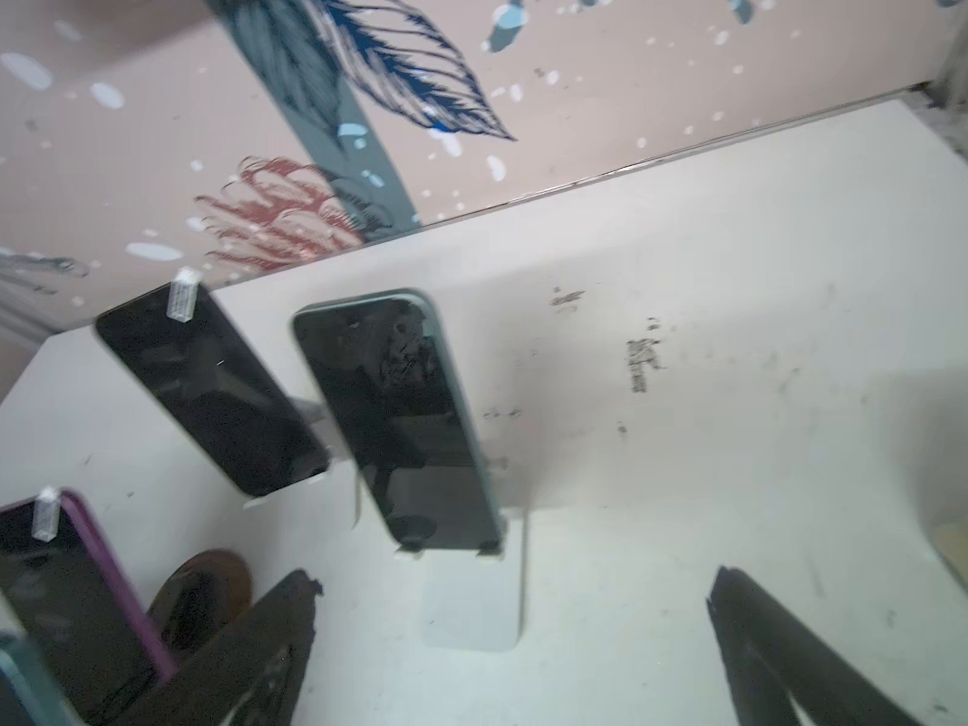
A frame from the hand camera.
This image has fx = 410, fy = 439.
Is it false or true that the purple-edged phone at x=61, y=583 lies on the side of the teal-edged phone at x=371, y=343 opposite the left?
False.
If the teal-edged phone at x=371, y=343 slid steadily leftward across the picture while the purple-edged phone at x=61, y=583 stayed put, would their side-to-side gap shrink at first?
Yes.
